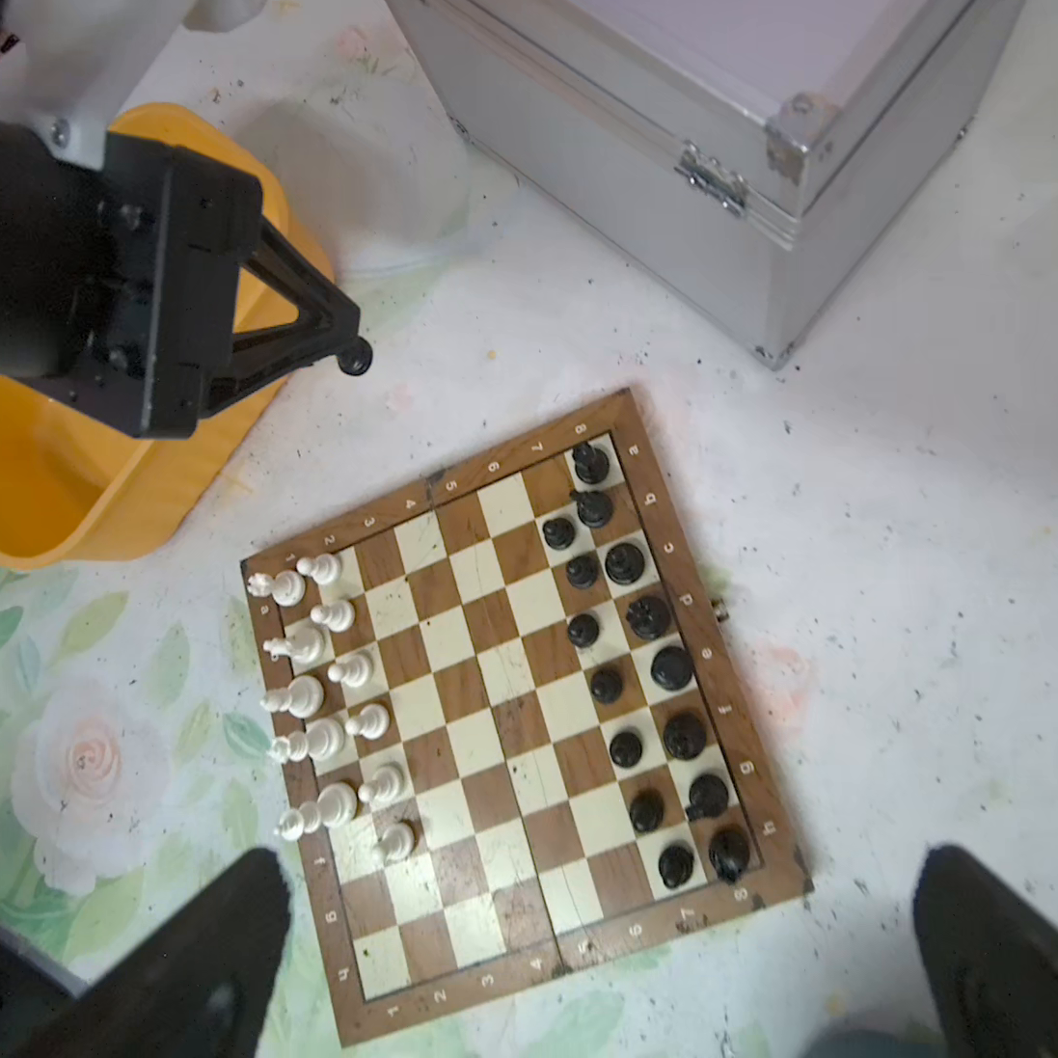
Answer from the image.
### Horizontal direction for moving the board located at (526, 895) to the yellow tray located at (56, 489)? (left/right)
Left.

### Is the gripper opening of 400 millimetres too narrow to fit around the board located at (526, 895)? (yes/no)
No.

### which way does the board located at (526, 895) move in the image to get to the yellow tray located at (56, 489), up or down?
Up.

